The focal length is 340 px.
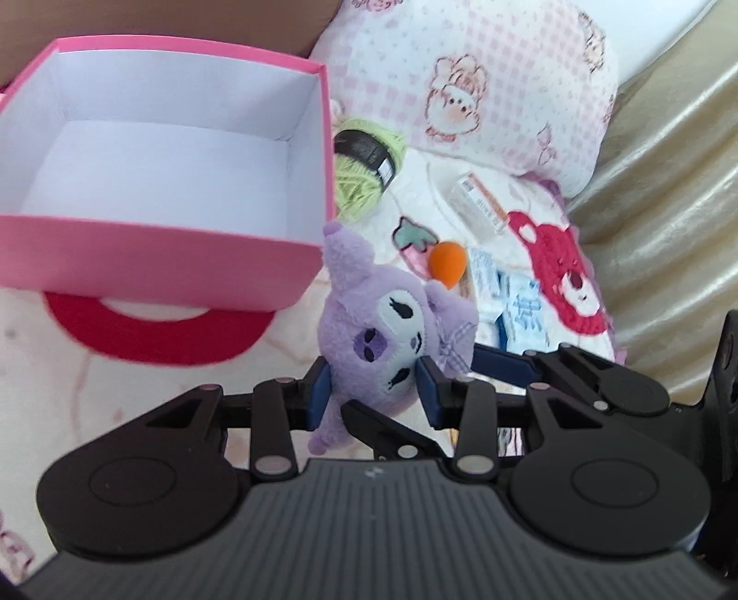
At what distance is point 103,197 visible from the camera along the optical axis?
0.233 metres

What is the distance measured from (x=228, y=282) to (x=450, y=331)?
0.465 ft

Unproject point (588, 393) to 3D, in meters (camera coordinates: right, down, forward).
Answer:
(0.104, 0.052, 0.137)

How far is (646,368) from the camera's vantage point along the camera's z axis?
24.22 inches

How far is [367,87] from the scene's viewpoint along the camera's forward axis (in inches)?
14.70

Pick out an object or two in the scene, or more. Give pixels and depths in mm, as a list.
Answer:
- purple plush toy (374, 333): 154 mm
- open pink box (162, 249): 165 mm

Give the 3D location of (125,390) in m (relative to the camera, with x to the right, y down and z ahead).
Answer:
(-0.174, 0.074, 0.190)

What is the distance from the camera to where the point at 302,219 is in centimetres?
26.0

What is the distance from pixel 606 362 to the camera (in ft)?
0.533

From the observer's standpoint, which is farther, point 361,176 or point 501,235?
point 501,235

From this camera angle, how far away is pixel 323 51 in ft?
1.192

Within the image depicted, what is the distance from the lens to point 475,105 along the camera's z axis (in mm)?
438

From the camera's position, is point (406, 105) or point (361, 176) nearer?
point (361, 176)

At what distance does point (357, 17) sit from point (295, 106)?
17.9 centimetres

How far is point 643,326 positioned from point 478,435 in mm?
815

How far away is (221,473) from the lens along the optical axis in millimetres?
55

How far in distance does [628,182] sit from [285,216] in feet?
2.925

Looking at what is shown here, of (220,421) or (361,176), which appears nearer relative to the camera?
(220,421)
